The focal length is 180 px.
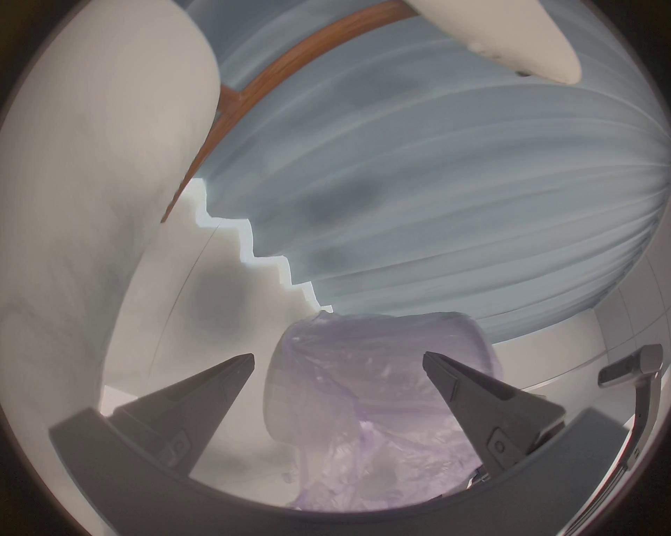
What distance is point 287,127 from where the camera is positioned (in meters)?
0.29

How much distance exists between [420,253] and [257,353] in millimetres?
637

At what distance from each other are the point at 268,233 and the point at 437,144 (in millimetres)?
506

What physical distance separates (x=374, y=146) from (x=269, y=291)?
2.005 ft

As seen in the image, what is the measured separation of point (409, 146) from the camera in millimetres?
343

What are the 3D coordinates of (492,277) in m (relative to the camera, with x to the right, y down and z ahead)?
(0.660, 0.037, 0.619)

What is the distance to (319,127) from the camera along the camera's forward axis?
275mm

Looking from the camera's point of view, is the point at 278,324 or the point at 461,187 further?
the point at 278,324

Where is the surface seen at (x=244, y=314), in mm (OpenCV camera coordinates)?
(-308, 154, 562)

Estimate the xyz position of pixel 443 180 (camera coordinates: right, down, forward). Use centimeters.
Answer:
(23.8, -19.4, 34.1)

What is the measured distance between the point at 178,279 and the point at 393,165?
0.60 m

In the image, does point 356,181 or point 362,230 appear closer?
point 356,181

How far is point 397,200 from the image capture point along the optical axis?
0.39 metres

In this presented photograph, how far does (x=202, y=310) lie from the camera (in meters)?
0.43

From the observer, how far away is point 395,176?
1.230 feet

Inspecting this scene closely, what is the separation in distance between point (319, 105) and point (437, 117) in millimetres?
230

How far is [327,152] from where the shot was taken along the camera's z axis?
341mm

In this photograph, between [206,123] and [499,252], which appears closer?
[206,123]

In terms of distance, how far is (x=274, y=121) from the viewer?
292 mm

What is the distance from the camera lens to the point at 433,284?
0.68 meters

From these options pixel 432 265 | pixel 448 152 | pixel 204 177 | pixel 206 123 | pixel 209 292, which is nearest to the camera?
pixel 206 123

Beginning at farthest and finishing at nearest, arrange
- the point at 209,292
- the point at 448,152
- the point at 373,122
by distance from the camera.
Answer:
the point at 209,292
the point at 448,152
the point at 373,122

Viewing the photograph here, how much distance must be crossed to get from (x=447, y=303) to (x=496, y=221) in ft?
1.64
